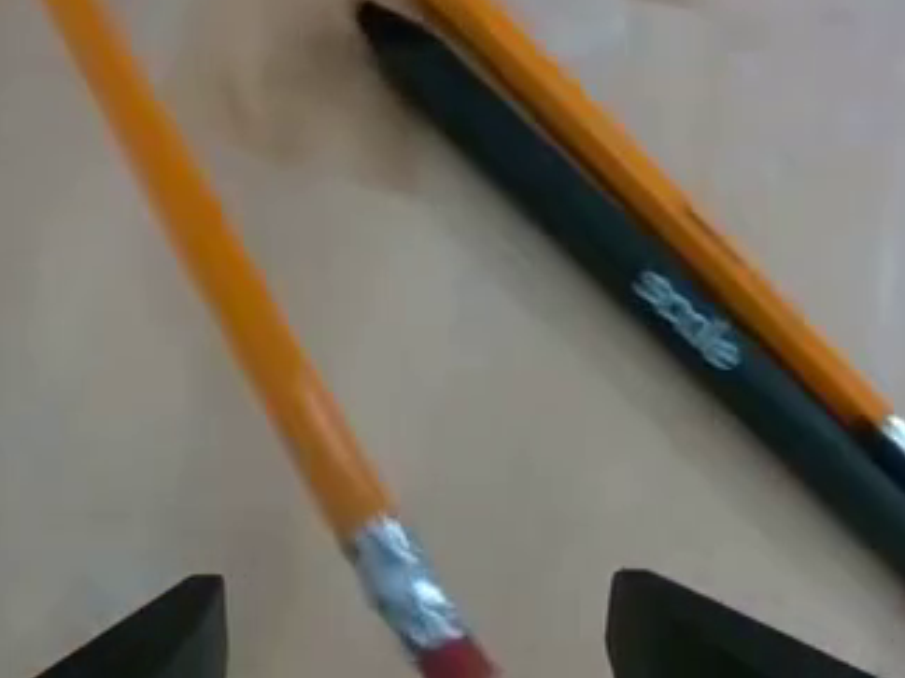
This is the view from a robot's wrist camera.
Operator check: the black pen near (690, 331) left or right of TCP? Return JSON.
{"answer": "right"}
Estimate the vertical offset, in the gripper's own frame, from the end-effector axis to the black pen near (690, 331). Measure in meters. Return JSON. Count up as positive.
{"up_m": 0.026}
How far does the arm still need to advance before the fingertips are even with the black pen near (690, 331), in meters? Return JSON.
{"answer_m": 0.043}
